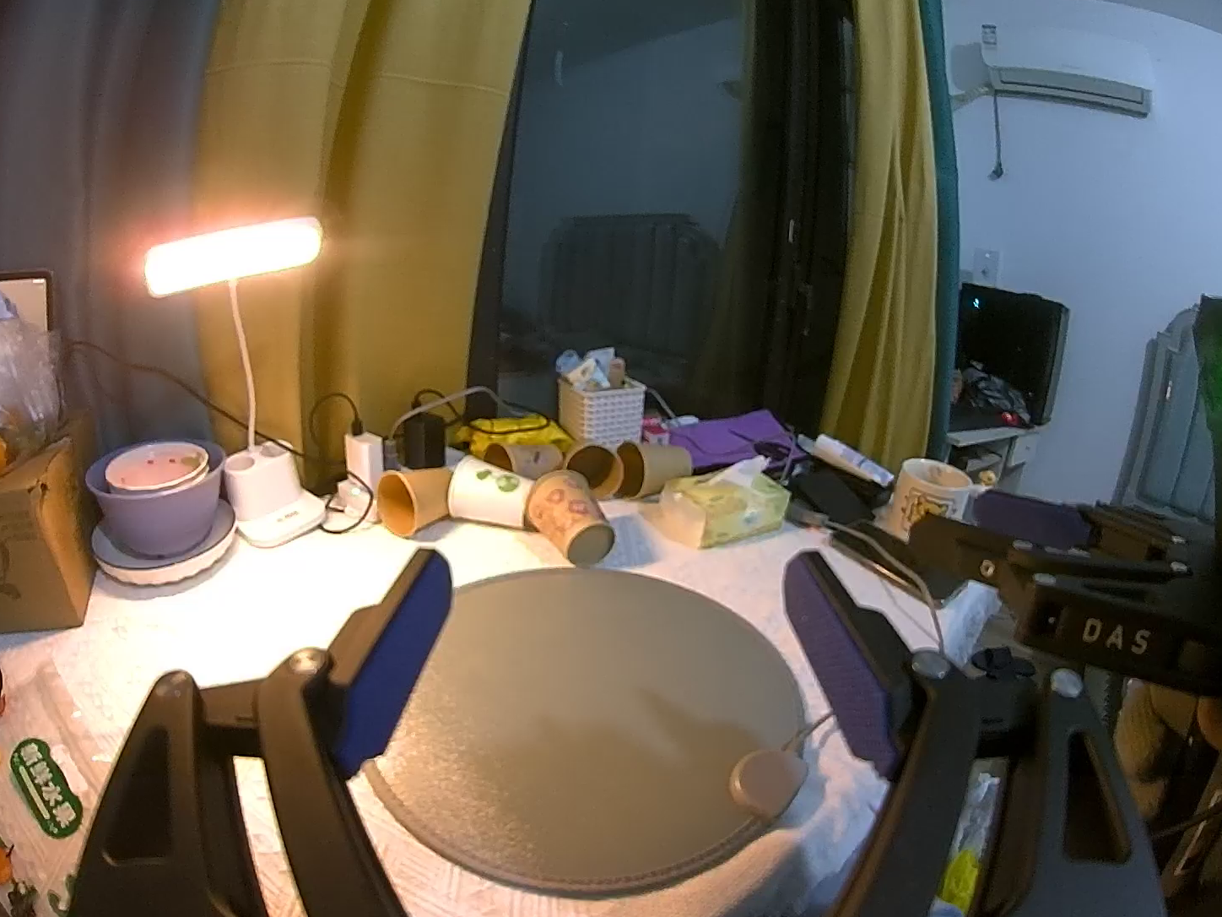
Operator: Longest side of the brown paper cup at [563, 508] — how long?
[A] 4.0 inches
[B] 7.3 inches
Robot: [A] 4.0 inches
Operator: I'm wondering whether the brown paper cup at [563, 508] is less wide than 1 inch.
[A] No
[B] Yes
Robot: [A] No
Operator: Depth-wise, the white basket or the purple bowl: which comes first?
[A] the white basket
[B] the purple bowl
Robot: [B] the purple bowl
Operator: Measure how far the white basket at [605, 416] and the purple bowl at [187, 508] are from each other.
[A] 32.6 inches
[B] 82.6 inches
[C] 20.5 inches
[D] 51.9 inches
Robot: [C] 20.5 inches
